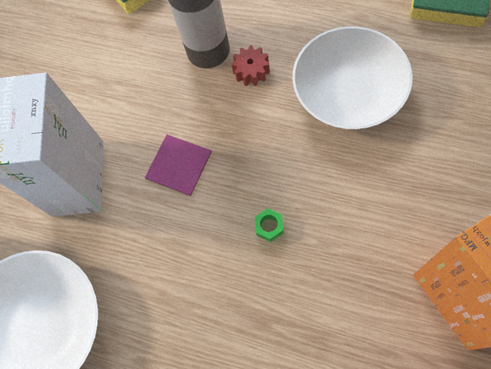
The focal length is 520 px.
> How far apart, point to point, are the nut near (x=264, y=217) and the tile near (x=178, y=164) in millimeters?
Approx. 131 mm.
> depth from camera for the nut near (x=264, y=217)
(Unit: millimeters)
Approx. 608 mm.
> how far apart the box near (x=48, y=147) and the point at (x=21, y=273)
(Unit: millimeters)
Approx. 183 mm.
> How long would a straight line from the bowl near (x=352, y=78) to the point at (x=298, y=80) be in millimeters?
Approx. 74 mm.
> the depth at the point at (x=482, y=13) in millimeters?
Approx. 658 mm.
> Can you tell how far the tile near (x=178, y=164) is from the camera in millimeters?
Approx. 651 mm.
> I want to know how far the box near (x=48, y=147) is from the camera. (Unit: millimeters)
Approx. 511 mm.
